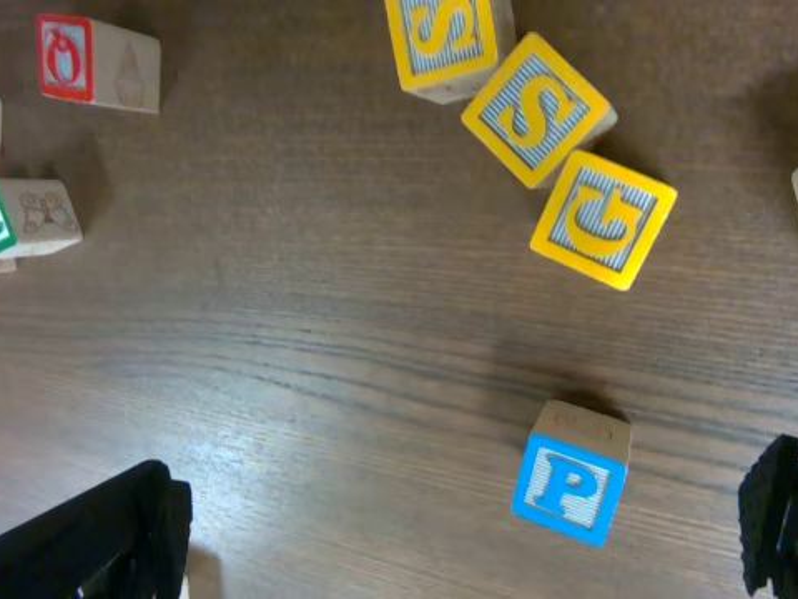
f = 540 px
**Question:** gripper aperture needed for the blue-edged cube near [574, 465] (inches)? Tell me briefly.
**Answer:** 1.2 inches, roughly.

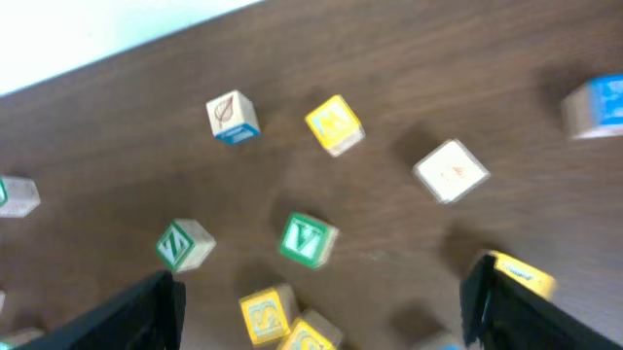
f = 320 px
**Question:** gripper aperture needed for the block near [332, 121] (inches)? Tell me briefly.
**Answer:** 1.2 inches, roughly.

